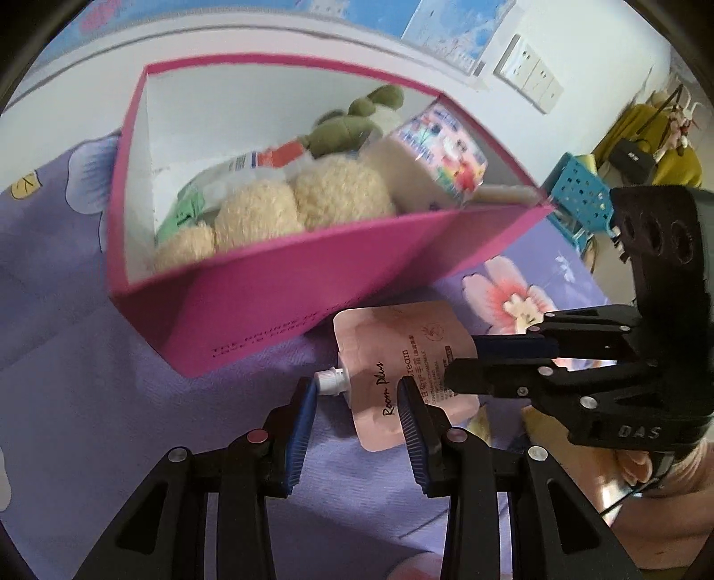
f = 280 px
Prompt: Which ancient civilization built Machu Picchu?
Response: Machu Picchu was built by the Inca.

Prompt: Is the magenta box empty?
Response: No, it has things in it.

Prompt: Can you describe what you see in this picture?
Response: A pink pouch with a white cap lies on a purple floral cloth between my black gripper fingers, in front of a magenta box holding plush toys and packets, while another black gripper-like device marked 'DAS' and part of a person's arm are at the right.

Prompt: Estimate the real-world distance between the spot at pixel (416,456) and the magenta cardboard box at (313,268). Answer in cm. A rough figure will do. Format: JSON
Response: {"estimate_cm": 7}

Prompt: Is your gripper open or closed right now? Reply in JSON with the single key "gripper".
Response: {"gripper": "open"}

